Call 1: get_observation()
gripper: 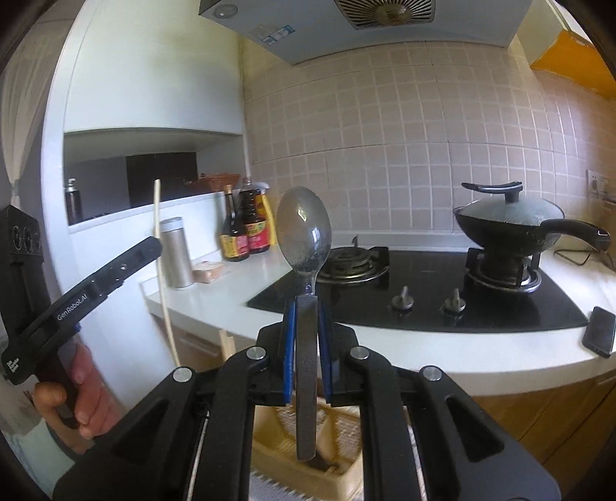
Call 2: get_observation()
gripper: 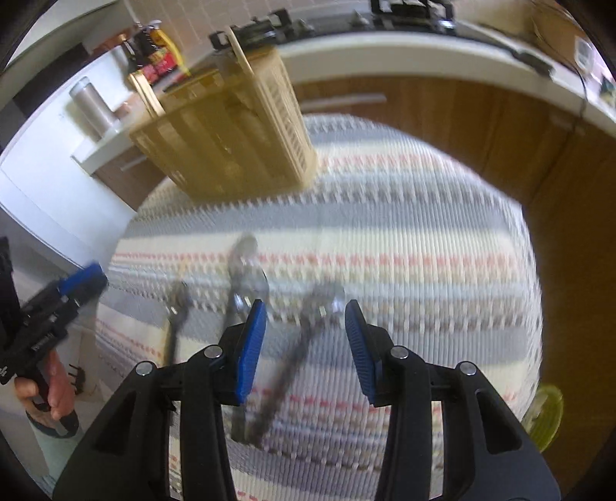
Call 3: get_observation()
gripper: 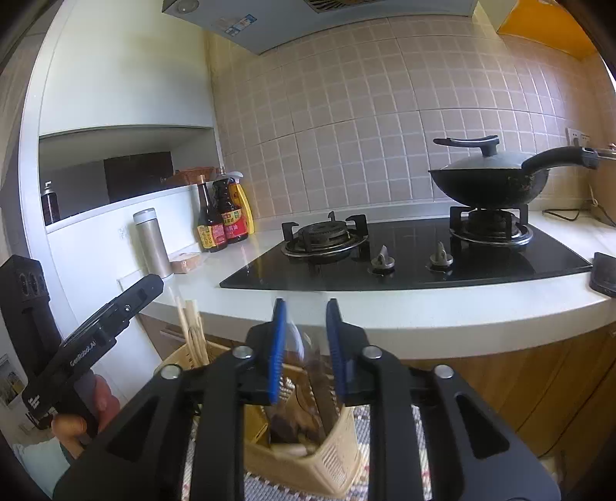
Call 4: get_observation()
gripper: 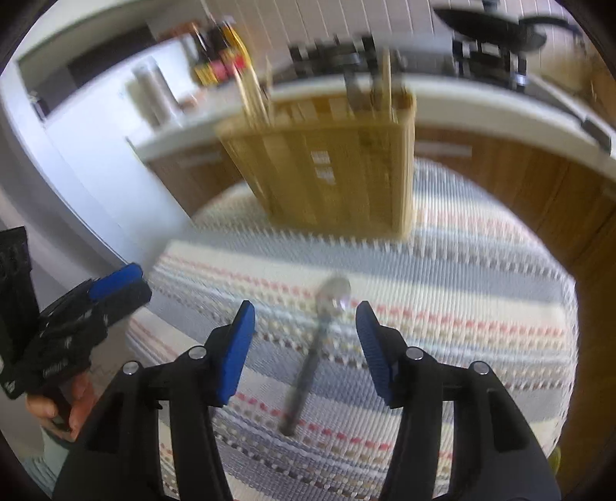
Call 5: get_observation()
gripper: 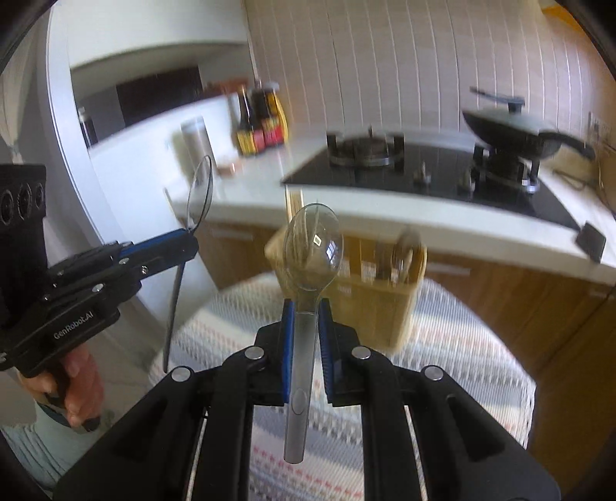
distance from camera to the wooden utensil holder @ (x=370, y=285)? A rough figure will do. 23 cm.
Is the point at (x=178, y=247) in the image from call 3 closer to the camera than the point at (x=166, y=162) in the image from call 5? No.
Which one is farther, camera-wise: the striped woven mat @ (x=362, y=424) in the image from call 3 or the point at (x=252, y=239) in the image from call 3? The point at (x=252, y=239) in the image from call 3.
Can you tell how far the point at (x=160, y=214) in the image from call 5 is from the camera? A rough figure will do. 60 cm.
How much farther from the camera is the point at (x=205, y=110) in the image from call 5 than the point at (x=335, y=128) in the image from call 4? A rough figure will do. 49 cm.
